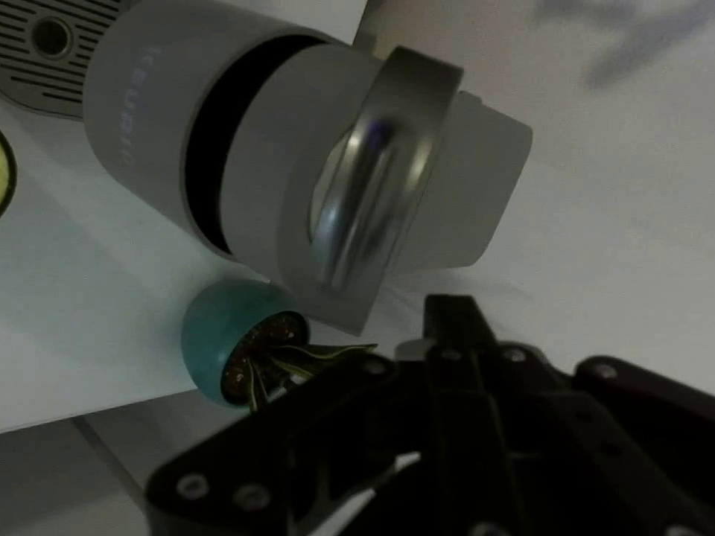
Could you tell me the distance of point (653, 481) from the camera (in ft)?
0.258

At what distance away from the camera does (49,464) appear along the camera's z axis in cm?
102.5

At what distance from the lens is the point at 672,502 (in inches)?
2.92

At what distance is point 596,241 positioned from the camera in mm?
742

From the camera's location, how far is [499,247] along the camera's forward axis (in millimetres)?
826

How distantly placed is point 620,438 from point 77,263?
51.9cm

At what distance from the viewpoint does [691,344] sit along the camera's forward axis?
0.682 metres

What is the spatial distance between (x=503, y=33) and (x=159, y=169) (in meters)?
0.702

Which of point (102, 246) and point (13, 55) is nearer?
point (13, 55)

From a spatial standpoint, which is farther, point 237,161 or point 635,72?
point 635,72

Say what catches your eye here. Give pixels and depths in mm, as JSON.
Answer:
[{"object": "potted plant", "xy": [230, 339], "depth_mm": 580}, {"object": "Keurig machine", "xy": [152, 134], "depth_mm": 237}]

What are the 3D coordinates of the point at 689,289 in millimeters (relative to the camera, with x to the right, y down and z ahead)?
(411, 26, 678)

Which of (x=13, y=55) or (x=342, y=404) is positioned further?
(x=13, y=55)

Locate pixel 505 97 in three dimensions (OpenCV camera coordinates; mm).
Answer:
(217, -251, 804)

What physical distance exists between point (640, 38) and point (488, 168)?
0.472 meters

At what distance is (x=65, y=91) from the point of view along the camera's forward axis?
0.411 meters

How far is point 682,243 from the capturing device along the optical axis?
0.679 m

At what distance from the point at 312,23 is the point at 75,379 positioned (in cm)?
45.1
